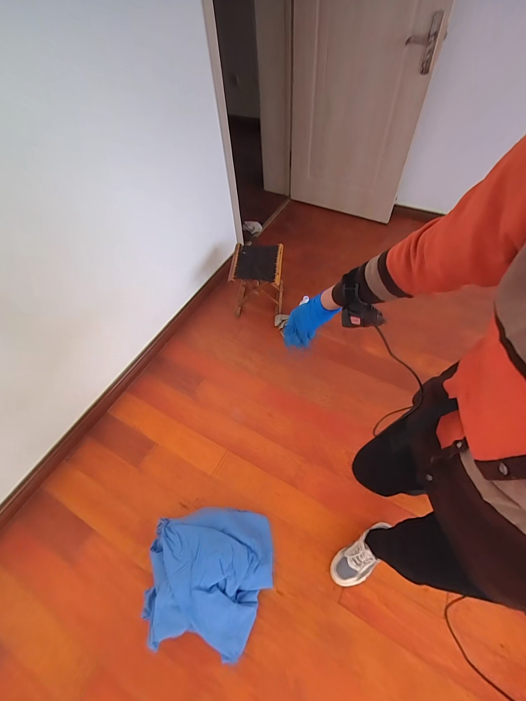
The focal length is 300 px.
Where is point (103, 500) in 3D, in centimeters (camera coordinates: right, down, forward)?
(-67.3, 63.3, 128.2)

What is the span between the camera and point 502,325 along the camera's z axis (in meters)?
0.268

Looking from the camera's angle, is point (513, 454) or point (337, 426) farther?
point (337, 426)

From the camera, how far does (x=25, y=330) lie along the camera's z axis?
125.3 centimetres

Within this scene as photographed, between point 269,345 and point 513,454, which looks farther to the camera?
point 269,345

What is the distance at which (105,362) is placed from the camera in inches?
62.22

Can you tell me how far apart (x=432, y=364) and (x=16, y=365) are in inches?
75.07

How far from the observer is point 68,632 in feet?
3.510

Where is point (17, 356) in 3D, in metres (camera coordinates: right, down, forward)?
(-1.021, 0.024, 1.264)

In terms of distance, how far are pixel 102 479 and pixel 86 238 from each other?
1.012 metres

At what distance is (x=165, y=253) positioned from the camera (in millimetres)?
1613

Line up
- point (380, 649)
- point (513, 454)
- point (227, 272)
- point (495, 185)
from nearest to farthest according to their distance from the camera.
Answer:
point (495, 185), point (513, 454), point (380, 649), point (227, 272)

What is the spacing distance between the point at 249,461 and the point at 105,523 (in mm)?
629

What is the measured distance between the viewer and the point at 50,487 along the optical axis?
131.3 cm

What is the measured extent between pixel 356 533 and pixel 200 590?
595 mm

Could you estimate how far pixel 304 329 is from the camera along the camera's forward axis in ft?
2.230

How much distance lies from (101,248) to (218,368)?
76.0 cm

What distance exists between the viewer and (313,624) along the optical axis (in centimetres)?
102.7

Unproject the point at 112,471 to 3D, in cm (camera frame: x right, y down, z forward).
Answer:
(-66.7, 53.9, 134.7)

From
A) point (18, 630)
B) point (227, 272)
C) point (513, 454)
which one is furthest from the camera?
point (227, 272)

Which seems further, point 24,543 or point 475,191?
point 24,543

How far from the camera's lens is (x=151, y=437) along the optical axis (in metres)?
1.416

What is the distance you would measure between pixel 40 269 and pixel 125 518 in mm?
1052
